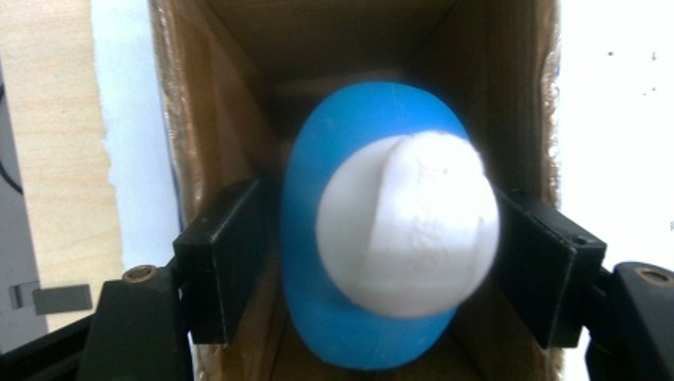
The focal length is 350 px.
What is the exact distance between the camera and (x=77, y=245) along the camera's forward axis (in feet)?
0.90

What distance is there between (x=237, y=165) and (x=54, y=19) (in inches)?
9.73

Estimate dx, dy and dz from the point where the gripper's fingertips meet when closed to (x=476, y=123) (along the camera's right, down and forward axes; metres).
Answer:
(0.043, -0.033, 0.016)

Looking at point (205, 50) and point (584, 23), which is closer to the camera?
point (205, 50)

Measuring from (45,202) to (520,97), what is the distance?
1.095 feet

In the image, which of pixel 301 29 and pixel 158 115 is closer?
pixel 301 29

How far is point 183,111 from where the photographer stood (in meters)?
0.09

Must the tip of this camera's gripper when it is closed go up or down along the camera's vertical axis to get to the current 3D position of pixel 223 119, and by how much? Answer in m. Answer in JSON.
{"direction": "up", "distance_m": 0.032}

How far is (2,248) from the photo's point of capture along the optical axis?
28.3 cm

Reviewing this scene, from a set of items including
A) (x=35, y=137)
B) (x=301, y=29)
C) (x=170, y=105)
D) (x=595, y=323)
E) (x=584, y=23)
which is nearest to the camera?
(x=595, y=323)

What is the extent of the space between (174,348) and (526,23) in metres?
0.11

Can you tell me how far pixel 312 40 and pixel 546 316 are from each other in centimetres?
14.2

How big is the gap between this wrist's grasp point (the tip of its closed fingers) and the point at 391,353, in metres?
0.04

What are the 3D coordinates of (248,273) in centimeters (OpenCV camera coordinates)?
(-2.2, 2.1, 8.6)

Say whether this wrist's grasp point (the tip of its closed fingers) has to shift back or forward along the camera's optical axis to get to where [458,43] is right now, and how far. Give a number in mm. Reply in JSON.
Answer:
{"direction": "forward", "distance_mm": 24}

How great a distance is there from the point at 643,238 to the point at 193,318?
321 mm

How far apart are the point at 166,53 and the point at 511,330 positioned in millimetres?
117

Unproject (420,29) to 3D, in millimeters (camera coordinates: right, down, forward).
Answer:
(39, -76, 161)

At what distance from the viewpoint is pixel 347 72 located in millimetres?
227

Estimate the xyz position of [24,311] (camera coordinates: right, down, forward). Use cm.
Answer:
(-26.6, 10.3, 29.1)

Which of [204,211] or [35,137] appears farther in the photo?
[35,137]

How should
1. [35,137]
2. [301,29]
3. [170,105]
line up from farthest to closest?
1. [35,137]
2. [301,29]
3. [170,105]

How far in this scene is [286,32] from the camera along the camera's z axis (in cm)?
14.5

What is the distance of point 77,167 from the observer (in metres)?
0.27

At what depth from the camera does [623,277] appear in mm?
63

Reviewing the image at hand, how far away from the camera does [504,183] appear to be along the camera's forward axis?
4.09 inches

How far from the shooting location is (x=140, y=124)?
0.26 metres
